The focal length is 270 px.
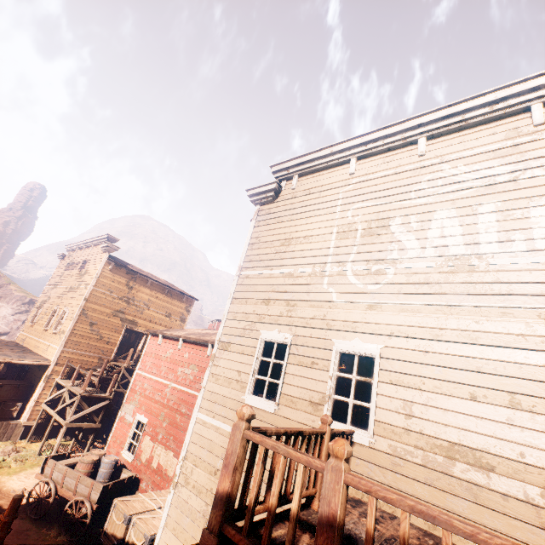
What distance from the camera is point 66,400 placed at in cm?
1437

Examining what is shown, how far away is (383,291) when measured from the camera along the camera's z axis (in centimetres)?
560

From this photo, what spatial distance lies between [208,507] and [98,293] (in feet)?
53.9

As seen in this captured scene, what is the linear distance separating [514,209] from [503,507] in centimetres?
458

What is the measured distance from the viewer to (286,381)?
5.98 meters

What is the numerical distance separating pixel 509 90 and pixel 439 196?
2466mm

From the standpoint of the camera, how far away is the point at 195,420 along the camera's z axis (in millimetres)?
6941

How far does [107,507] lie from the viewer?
1017 cm

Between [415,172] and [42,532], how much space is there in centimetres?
1557

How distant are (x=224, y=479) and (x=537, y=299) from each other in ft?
16.6

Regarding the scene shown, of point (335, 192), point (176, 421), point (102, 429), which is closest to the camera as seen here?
point (335, 192)

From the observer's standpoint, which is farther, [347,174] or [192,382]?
[192,382]

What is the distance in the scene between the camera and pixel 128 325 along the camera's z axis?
64.2 ft

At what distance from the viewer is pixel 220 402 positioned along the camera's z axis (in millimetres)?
6754

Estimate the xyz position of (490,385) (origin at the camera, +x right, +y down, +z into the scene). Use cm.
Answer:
(326, 169, 407)

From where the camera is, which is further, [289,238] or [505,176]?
[289,238]

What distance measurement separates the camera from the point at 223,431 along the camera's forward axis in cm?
636

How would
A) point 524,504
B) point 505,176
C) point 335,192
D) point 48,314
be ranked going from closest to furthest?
point 524,504, point 505,176, point 335,192, point 48,314

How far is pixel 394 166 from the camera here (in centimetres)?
679

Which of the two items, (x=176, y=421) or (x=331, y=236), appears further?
(x=176, y=421)

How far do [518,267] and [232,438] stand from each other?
510 cm

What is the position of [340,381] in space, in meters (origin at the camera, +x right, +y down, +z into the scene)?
(3.48, 5.63, 14.01)

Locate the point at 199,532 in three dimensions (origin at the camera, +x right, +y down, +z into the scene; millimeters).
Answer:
(-1514, 5411, 5668)
